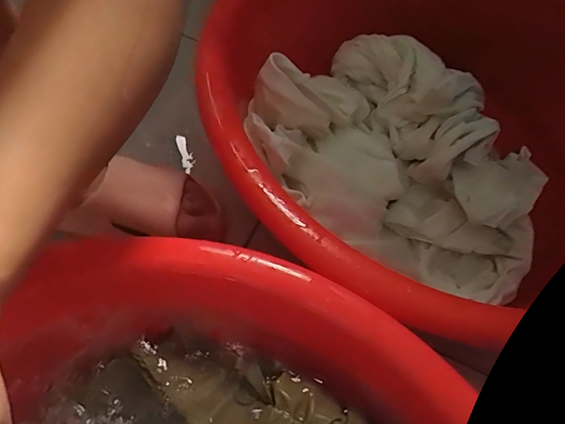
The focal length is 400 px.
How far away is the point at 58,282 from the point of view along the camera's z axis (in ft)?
0.86

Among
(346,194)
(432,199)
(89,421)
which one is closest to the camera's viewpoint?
(89,421)

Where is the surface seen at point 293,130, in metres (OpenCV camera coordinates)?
(0.012, -0.088, 0.435)

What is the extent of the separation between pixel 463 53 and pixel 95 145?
0.58m

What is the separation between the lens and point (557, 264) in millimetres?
625

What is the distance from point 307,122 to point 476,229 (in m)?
0.21

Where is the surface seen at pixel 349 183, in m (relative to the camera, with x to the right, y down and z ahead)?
(0.070, -0.030, 0.428)

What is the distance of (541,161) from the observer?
523mm

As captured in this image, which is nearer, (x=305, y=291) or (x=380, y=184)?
(x=305, y=291)

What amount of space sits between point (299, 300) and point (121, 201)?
248 mm

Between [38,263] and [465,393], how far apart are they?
28.0cm

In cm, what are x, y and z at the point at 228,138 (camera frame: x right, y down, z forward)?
(-4.6, -6.2, 34.4)

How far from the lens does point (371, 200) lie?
415 mm

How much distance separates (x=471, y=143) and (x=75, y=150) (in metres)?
0.37

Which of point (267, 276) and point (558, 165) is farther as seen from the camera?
point (558, 165)

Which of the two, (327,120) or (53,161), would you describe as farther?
(327,120)

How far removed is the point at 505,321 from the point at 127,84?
0.931 ft

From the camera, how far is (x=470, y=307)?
0.28 m

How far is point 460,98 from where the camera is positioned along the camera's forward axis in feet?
1.39

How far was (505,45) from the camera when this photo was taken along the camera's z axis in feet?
1.73

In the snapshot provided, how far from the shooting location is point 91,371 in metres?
0.28

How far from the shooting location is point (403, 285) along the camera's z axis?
0.923ft

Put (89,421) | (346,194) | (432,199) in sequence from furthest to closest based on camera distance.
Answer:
(432,199) → (346,194) → (89,421)
